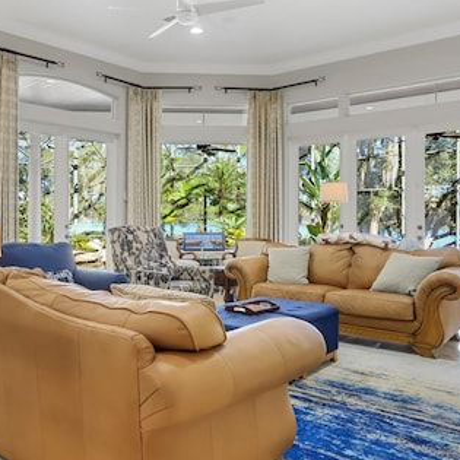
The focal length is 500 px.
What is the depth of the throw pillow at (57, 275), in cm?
440.6
